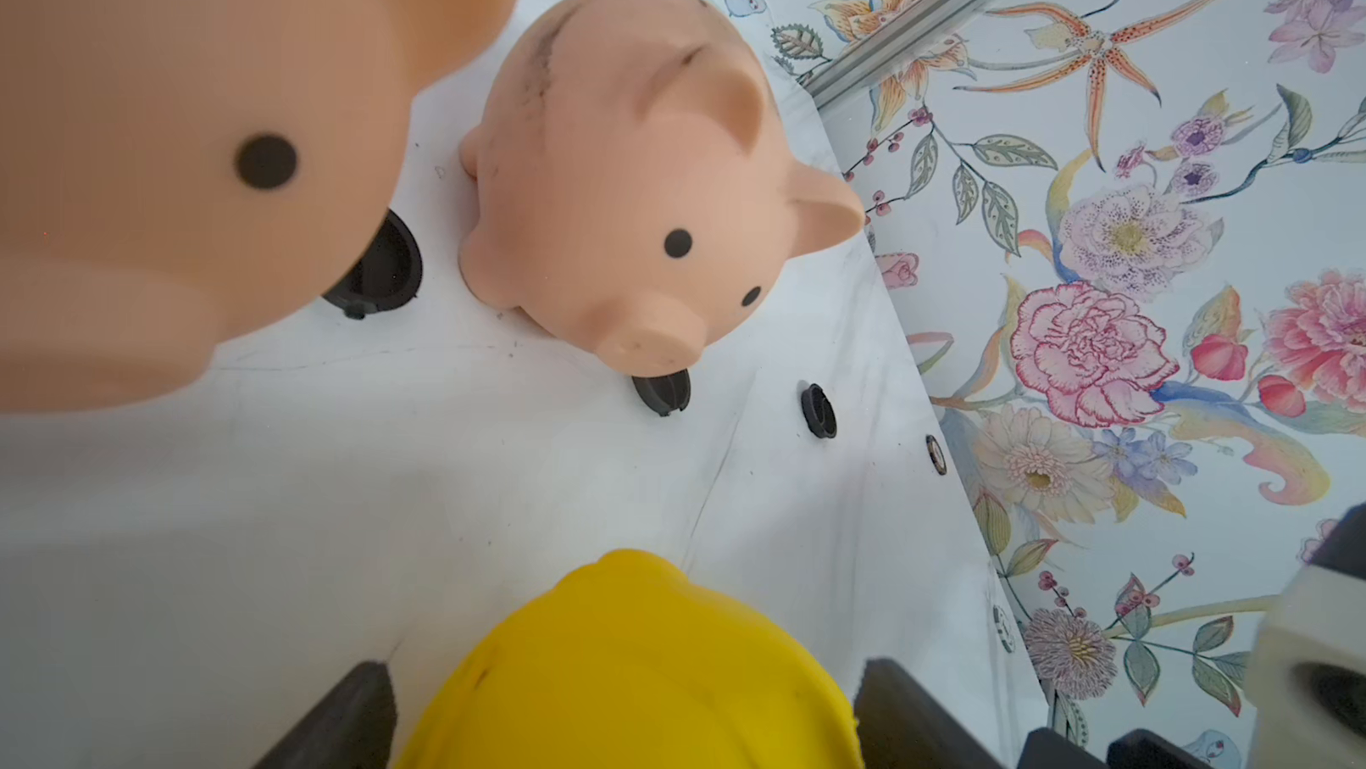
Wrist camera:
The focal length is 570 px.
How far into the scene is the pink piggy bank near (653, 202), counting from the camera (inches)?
I'd estimate 5.7 in.

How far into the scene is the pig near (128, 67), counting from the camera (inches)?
I'd estimate 2.2 in.

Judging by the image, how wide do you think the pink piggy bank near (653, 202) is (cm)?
That'd be about 10.6 cm.

